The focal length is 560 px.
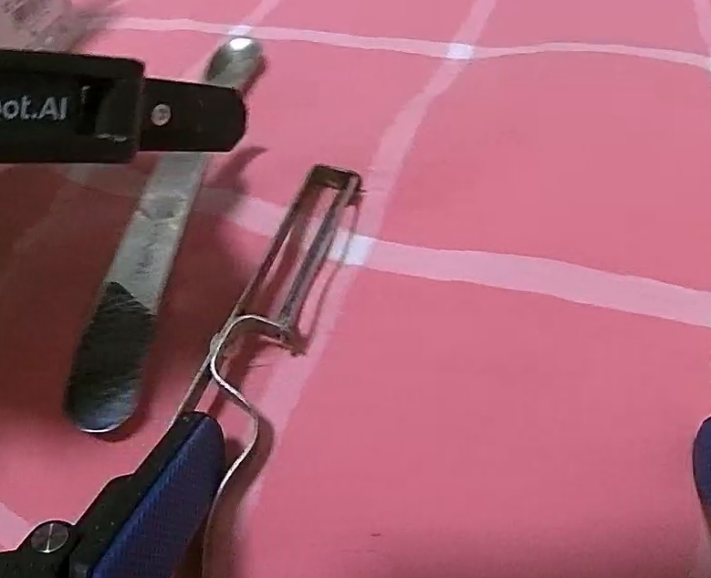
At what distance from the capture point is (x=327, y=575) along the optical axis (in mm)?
104

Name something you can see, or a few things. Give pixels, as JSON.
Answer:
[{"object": "wire-handled peeler", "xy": [306, 264]}]

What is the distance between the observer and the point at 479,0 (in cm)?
22.5

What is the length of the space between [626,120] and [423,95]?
2.75 inches

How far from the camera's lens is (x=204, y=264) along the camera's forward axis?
0.495 ft

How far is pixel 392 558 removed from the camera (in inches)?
4.13

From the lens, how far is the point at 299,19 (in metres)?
0.234

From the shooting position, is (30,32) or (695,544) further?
(30,32)

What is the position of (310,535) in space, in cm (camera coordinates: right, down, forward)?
(-1.1, 5.2, 11.0)

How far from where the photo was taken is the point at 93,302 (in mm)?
146

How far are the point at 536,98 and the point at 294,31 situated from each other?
4.55 inches

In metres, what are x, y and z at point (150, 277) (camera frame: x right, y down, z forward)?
(-0.056, -0.003, 0.146)

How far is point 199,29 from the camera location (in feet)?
0.786

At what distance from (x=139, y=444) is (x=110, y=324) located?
3.2 centimetres

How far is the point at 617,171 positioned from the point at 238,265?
0.111 meters

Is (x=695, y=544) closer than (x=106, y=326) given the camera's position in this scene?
Yes

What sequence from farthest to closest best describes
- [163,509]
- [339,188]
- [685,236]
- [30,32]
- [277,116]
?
[30,32] → [277,116] → [339,188] → [685,236] → [163,509]

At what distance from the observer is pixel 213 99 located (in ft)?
0.471
